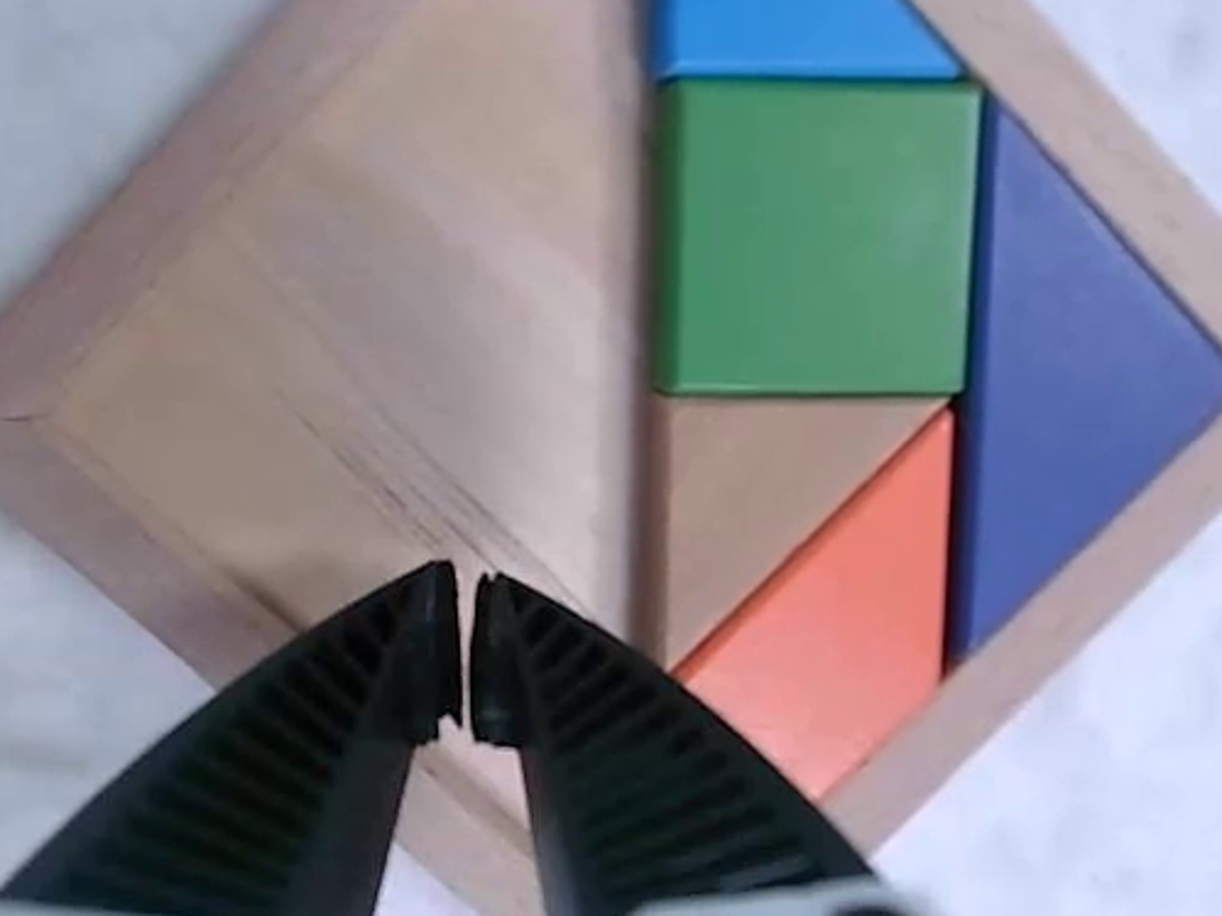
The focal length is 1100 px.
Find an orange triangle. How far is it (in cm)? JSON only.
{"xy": [841, 625], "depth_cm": 13.2}
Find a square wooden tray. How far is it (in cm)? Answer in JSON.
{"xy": [317, 270], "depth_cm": 12.9}
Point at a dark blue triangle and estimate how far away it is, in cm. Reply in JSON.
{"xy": [1073, 378], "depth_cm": 13.0}
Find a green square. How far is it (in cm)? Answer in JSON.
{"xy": [816, 236], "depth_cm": 12.5}
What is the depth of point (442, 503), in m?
0.134
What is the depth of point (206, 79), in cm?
12.7
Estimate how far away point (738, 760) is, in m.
0.094
